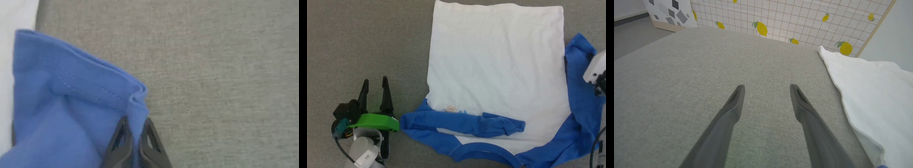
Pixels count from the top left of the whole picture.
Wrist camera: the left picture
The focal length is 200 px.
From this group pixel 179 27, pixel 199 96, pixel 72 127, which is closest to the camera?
pixel 72 127

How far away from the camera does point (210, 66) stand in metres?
0.13

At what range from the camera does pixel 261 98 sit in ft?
0.39

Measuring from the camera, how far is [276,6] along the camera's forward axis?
14.9 cm

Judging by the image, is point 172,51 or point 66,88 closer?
point 66,88

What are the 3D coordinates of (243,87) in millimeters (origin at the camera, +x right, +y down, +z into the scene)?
(54, 3, 123)

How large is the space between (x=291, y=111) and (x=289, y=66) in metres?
0.03

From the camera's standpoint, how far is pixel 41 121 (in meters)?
0.10

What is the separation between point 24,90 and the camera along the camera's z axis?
4.26 inches

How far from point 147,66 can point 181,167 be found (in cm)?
6.1

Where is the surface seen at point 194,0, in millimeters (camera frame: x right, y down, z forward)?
(31, -58, 151)

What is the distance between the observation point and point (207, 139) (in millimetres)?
110

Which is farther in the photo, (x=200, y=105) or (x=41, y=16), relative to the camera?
(x=41, y=16)

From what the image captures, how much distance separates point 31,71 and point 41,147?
47 mm

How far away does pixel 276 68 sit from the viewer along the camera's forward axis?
0.13m

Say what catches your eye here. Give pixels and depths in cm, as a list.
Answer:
- sleeve (89,79): 10.9 cm

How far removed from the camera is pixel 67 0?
0.15 m

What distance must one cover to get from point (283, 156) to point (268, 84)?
4.1 centimetres
